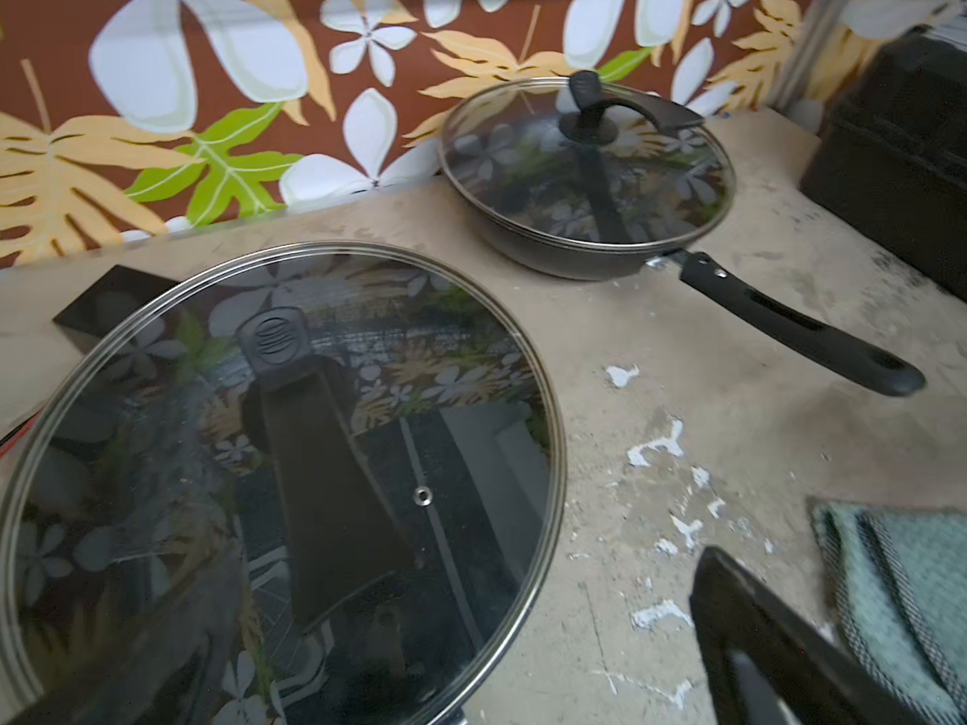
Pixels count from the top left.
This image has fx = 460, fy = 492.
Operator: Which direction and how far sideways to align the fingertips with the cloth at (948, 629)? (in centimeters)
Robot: right 29.7cm
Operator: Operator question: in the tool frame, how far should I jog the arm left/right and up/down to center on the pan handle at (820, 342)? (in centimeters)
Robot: right 23.1cm, then down 6.3cm
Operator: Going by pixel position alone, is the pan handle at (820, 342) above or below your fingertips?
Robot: above
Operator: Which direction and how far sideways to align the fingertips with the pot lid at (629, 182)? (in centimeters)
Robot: right 15.6cm
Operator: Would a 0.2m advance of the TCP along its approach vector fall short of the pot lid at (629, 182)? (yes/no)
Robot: yes
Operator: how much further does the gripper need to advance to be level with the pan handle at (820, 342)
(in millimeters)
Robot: ~201mm
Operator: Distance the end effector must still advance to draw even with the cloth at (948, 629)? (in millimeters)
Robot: ~110mm
